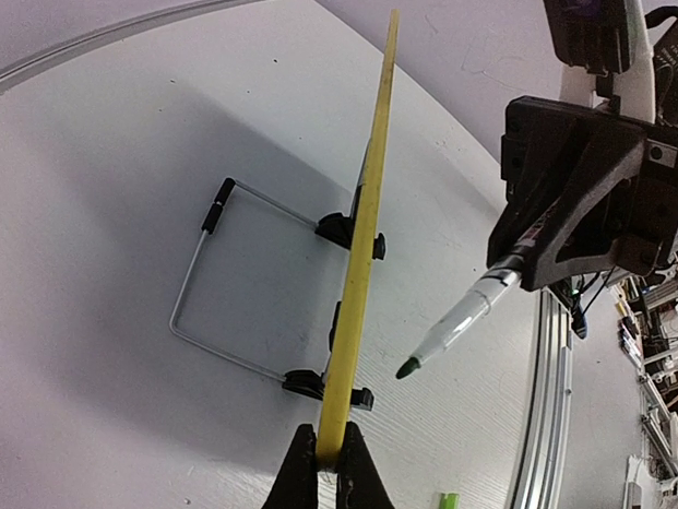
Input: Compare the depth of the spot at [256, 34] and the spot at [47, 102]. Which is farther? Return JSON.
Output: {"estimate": "spot at [256, 34]"}
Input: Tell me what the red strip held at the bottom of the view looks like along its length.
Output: It's yellow, not red; long and straight.
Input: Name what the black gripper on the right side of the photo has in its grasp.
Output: A marker with a clear section.
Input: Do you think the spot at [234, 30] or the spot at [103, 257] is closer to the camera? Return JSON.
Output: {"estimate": "spot at [103, 257]"}
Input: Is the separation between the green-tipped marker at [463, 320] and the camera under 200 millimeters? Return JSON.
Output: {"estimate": true}
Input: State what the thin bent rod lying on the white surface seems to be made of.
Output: Metal, with black plastic-looking parts.
